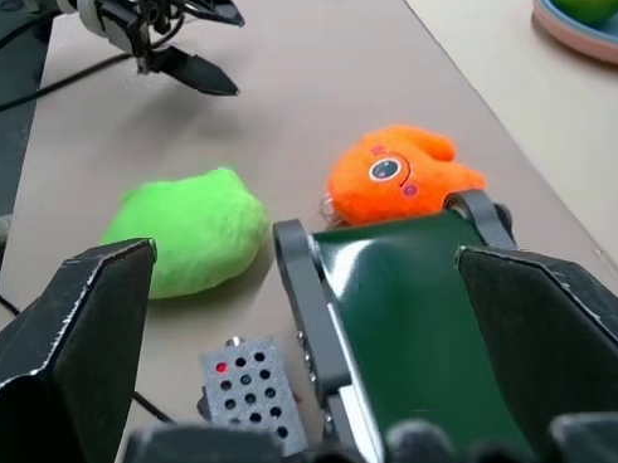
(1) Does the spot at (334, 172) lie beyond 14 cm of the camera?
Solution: yes
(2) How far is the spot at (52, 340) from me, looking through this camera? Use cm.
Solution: 5.9 cm
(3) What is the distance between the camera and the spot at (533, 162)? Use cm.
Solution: 39.6 cm
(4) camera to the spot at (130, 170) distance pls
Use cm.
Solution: 37.4 cm
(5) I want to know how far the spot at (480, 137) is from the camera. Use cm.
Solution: 41.4 cm
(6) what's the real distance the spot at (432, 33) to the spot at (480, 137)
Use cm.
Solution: 15.6 cm
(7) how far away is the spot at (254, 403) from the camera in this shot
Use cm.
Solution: 23.2 cm
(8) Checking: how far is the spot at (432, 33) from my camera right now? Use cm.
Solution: 50.8 cm
